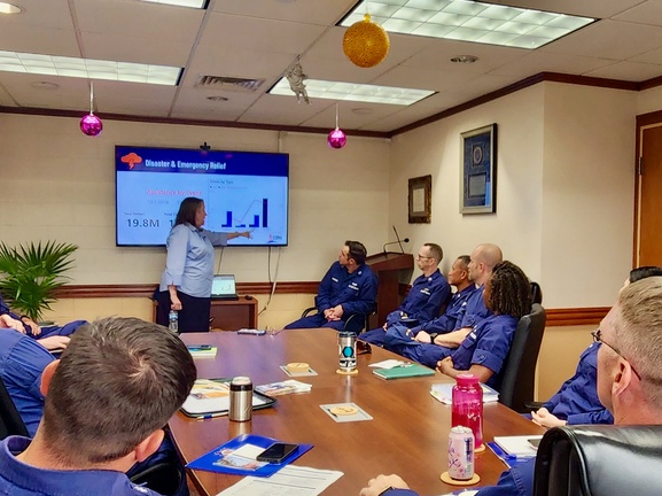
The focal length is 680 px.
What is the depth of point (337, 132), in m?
5.211
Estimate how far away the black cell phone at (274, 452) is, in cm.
188.8
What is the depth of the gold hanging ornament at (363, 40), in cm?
267.6
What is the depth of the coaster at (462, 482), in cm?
171.7
